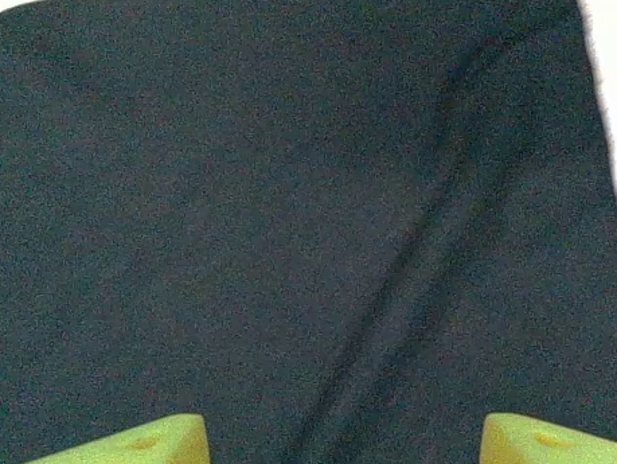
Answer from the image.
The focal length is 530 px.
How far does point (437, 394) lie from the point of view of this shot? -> 0.232 meters
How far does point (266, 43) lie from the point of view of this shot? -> 0.298 meters
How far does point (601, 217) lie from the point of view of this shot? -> 0.240 meters
